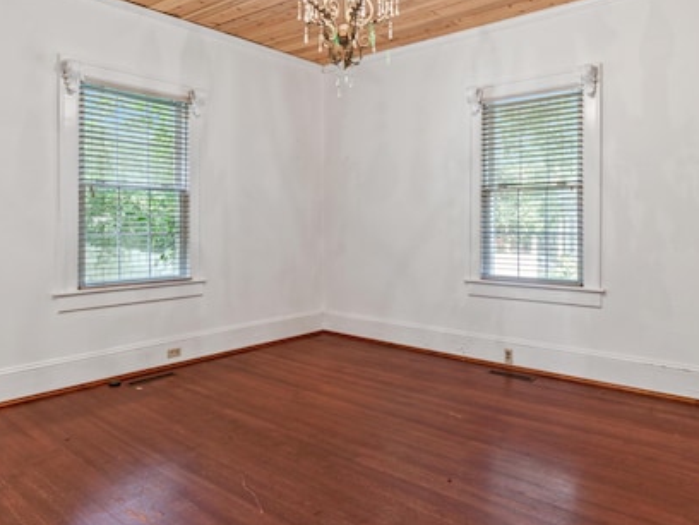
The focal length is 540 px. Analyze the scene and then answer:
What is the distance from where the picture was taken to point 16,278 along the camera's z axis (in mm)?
4036

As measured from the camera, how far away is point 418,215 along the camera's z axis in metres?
5.37

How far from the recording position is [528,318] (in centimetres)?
460

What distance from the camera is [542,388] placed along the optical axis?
13.5 ft

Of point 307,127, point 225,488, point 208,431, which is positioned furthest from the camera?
point 307,127

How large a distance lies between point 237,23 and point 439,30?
1.85 meters

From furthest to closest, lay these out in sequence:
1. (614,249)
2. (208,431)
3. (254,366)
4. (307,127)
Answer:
(307,127) → (254,366) → (614,249) → (208,431)

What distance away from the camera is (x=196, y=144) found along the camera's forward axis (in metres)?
5.02

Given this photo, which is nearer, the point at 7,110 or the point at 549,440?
the point at 549,440

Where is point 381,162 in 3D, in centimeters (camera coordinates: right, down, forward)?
(35, -107, 567)

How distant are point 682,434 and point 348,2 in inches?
124

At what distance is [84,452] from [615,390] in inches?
143

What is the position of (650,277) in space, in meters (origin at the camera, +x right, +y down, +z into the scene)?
(2.29, 0.11, 3.91)

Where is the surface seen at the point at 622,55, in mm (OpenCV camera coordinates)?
(2124, -1603, 3966)

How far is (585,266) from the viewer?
167 inches

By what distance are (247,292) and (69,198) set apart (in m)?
1.87

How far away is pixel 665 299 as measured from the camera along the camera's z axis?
3.85m

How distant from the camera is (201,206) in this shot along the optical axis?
509 cm

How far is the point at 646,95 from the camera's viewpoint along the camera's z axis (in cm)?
387

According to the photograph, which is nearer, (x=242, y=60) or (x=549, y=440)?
(x=549, y=440)

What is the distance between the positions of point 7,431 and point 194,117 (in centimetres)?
286

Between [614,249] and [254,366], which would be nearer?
[614,249]

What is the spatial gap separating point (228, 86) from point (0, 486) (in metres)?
3.76
